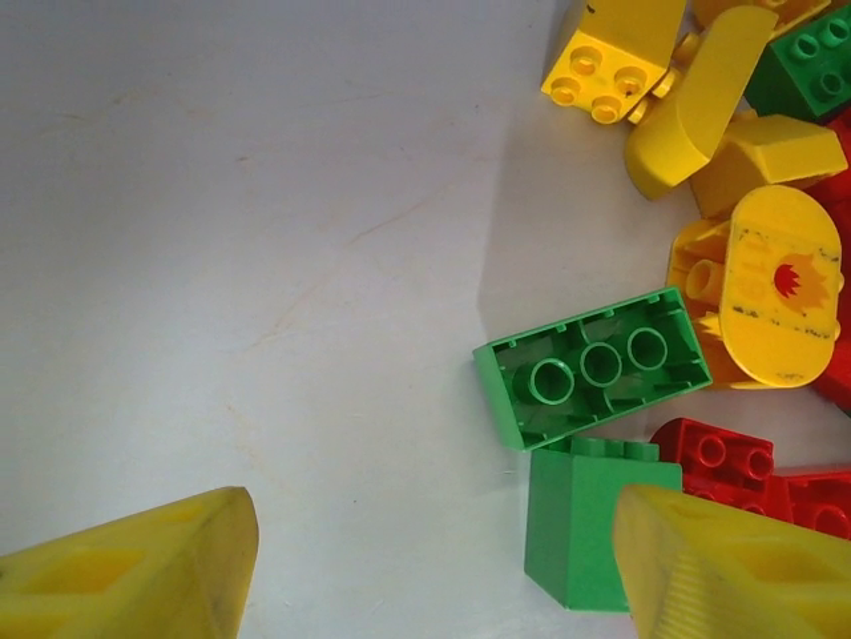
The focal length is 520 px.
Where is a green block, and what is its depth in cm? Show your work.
Pixel: (592, 526)
Opposite edges: (597, 612), (608, 440)
Size in the image = sqrt((608 - 597)^2 + (612 - 440)^2) = 172 px
True size: about 4.4 cm
Depth = focal length * true size / size in the image = 520 * 4.4 / 172 = 13.3 cm
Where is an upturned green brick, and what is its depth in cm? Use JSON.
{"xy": [592, 366], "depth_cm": 16.2}
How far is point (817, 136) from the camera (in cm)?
17.1
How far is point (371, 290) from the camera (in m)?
0.17
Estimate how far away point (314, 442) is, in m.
0.16
